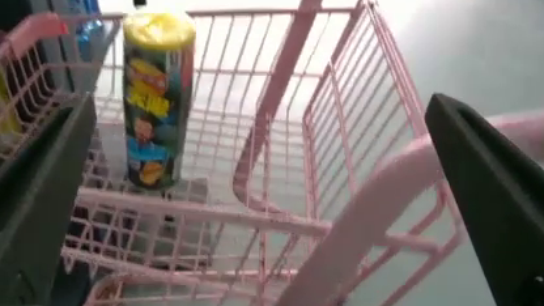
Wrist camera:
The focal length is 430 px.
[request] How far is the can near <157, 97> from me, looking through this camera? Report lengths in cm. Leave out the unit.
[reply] 41.1
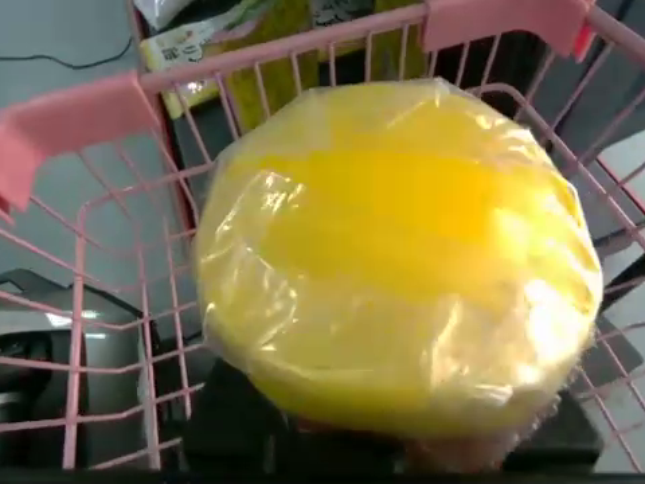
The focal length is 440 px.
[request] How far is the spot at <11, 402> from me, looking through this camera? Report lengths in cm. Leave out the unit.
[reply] 64.8
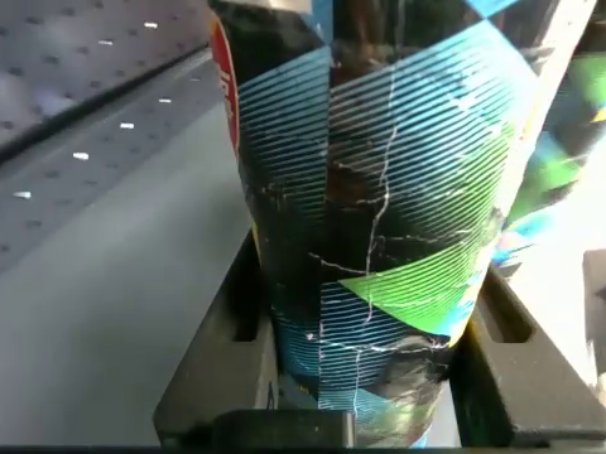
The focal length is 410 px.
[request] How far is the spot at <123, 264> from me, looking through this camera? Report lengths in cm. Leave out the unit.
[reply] 29.2
